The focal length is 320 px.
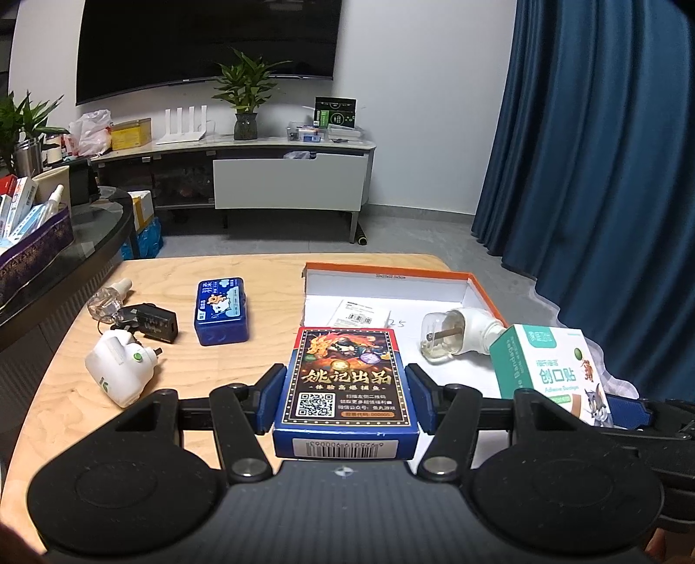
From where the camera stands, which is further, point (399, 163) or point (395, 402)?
point (399, 163)

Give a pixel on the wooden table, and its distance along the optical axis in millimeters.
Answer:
[200, 447], 231 millimeters

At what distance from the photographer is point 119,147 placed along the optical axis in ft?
3.700

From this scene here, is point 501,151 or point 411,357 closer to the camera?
point 411,357

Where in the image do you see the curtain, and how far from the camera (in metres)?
(608, 173), 0.829 metres

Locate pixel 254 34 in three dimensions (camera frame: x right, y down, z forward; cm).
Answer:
(-41.7, -119.1, 107.2)

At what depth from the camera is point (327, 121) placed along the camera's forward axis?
1368 millimetres

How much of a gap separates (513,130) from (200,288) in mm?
1602

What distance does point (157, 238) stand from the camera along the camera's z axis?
1.215 metres

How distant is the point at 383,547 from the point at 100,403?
0.327 meters

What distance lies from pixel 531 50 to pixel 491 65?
0.294 meters

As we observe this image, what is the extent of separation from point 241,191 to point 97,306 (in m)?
0.956

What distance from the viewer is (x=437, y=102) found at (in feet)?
4.626

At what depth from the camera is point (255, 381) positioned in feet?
0.989

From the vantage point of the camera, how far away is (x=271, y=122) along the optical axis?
4.617 feet

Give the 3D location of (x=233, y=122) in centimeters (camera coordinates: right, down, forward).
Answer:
(-55.1, -84.5, 134.6)

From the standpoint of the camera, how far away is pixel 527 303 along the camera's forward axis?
3.966ft

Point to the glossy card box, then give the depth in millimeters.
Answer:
(347, 382), 126 millimeters

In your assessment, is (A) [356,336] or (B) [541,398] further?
(A) [356,336]

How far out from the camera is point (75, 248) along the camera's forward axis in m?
0.365
